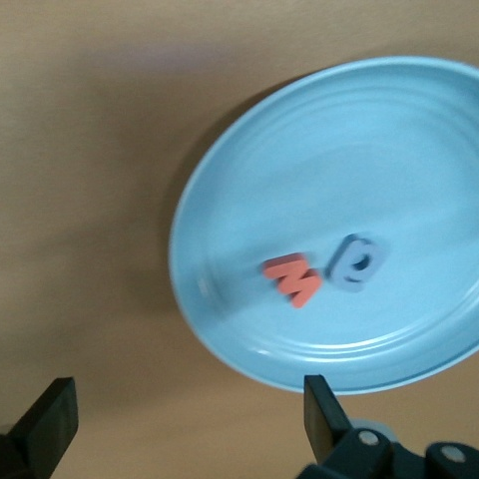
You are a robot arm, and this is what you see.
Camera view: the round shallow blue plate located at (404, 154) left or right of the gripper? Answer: right
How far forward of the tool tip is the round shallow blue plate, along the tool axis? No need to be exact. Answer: 4cm
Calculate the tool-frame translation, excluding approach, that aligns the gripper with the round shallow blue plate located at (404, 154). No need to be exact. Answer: right by 11cm, up by 10cm
